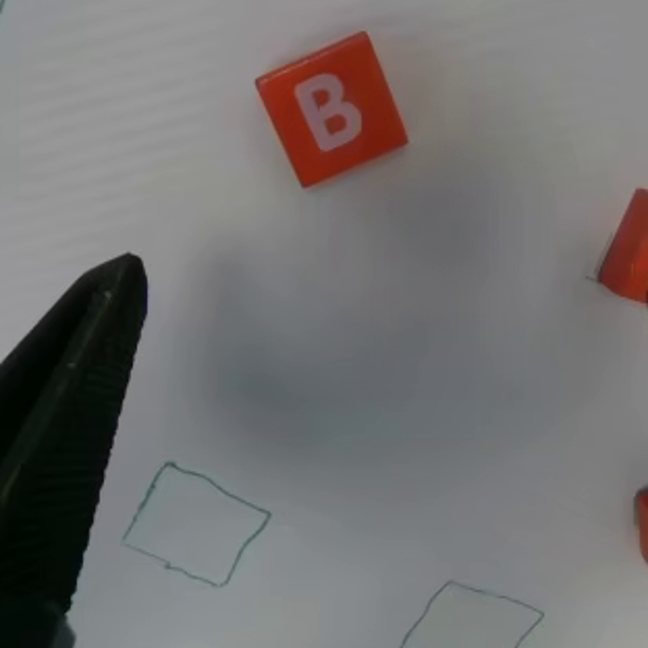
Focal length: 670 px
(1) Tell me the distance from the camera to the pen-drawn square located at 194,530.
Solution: ~8.8 inches
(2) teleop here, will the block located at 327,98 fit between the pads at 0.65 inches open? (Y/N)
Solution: N
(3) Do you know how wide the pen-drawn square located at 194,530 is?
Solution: ~1.5 inches
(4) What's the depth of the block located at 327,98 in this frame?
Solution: ~6.4 inches
